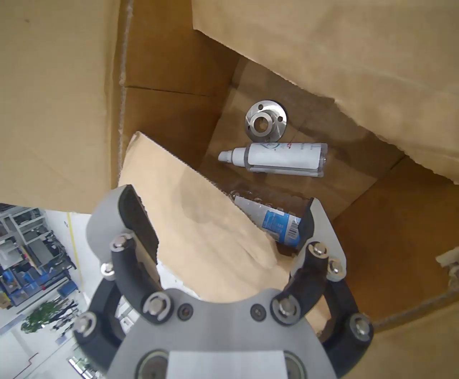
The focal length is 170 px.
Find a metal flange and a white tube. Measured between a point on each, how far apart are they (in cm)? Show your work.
Metal flange: pixel (266, 120), depth: about 21.2 cm
White tube: pixel (274, 159), depth: about 21.1 cm
Gap across the image: about 5.0 cm
Depth gap = 21.2 - 21.1 = 0.1 cm
Distance = sqrt(gap across the image^2 + depth gap^2) = sqrt(5.0^2 + 0.1^2) = 5.0 cm
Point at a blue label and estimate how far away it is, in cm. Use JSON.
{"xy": [277, 222], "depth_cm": 20.8}
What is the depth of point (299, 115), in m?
0.208
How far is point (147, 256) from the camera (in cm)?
8.8
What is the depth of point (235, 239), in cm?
14.4
